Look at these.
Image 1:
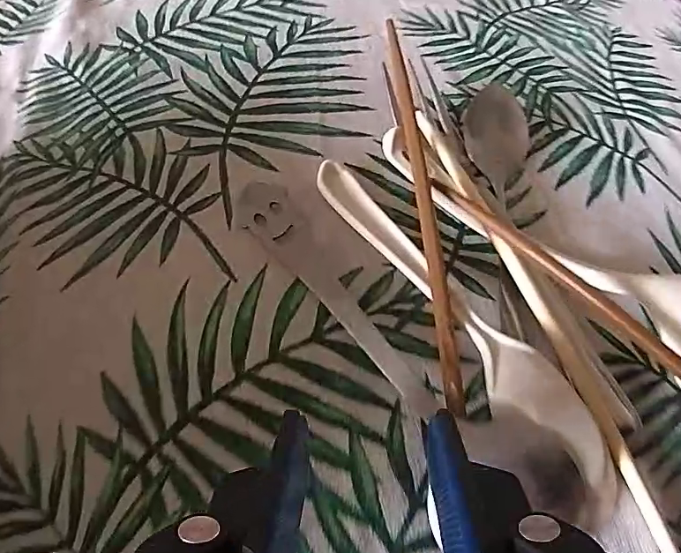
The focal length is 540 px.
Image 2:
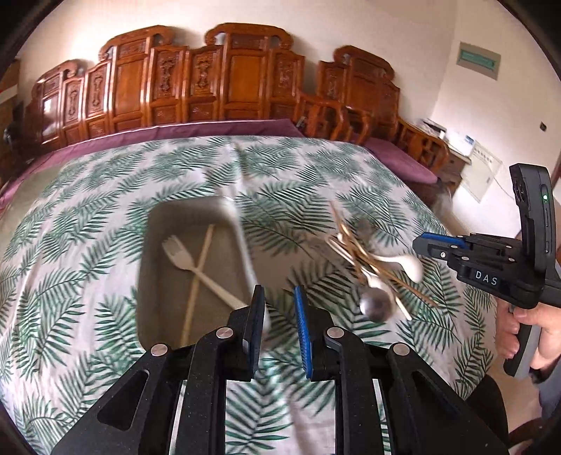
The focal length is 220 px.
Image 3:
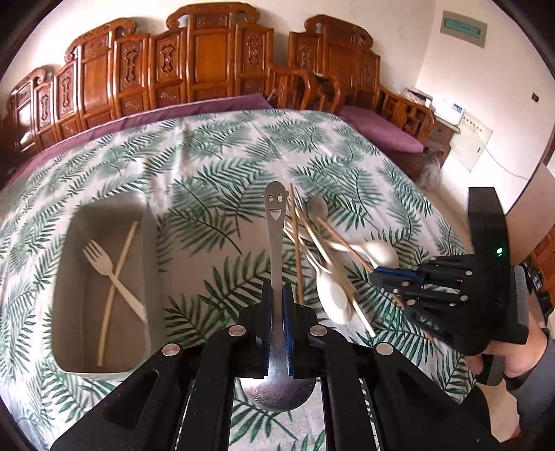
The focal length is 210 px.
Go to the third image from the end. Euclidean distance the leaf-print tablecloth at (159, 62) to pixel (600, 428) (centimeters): 24.4
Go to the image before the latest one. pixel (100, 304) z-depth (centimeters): 19.2
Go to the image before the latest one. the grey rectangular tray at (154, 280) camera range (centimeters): 22.4
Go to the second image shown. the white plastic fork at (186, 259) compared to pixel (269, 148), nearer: white plastic fork at (186, 259)
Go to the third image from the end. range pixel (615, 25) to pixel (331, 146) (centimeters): 24.9
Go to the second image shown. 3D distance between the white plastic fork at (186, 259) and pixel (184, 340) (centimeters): 10.5
